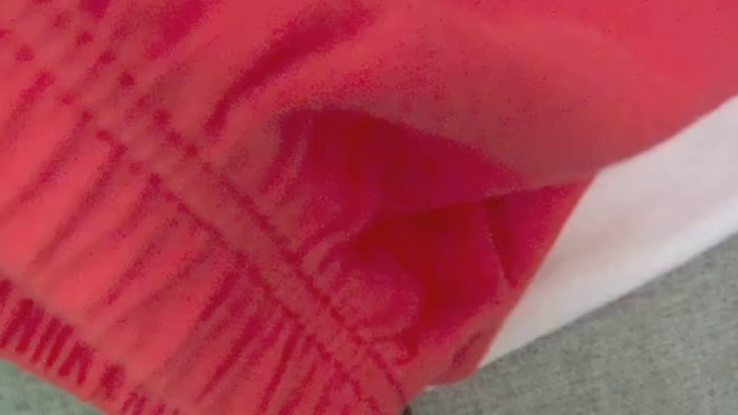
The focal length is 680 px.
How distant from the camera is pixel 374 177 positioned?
83 millimetres

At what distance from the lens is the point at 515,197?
0.097 meters

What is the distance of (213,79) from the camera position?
0.071 metres

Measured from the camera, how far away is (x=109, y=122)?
0.218ft

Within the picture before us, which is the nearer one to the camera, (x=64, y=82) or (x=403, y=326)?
(x=64, y=82)

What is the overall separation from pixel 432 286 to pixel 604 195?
34mm

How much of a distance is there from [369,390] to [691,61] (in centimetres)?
6.6

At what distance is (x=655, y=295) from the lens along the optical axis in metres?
0.112

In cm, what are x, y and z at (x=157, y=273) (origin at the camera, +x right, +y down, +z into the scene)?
(-2.2, 0.7, 7.1)

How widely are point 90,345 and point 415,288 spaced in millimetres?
40

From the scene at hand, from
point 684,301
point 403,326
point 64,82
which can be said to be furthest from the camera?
point 684,301

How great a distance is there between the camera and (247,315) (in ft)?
0.245

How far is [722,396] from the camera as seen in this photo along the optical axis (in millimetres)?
118

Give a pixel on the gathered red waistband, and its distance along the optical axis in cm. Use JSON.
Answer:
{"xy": [68, 264], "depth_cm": 6.8}

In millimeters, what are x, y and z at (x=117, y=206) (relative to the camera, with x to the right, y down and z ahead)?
(-25, 0, 68)

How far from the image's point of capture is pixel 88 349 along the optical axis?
0.255 ft

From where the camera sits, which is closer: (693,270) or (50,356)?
(50,356)

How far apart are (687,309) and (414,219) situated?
0.186 feet
